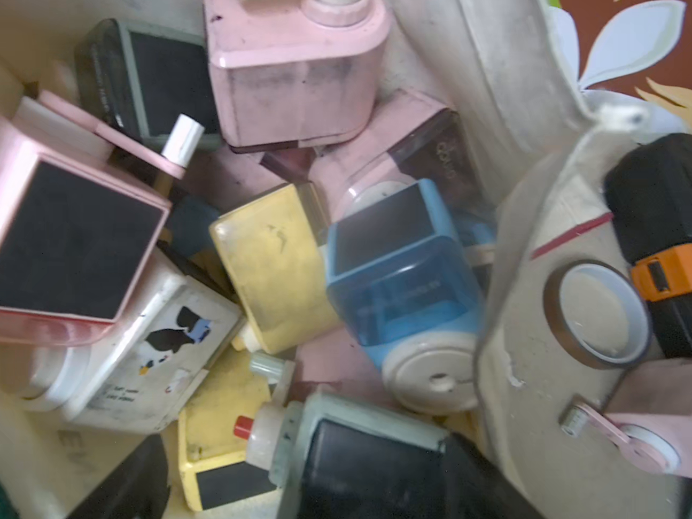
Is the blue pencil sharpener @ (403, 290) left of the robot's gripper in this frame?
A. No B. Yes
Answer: A. No
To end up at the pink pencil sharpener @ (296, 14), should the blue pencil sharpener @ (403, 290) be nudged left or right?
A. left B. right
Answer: A. left
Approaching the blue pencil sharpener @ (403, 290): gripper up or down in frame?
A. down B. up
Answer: B. up
